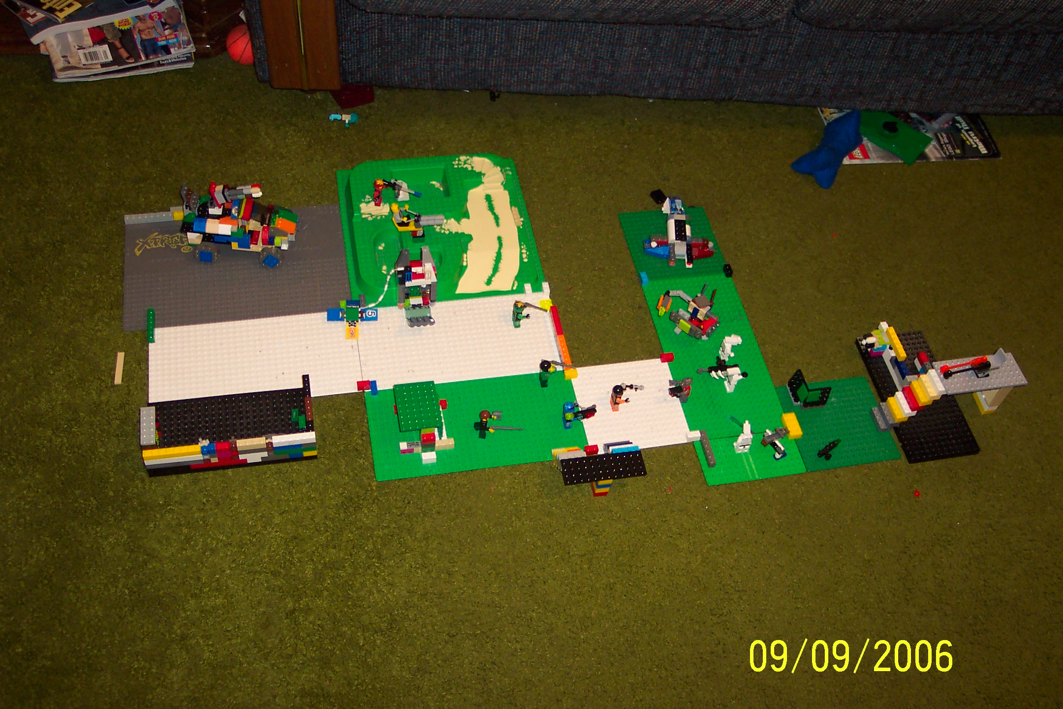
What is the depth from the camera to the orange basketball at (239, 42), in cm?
169.8
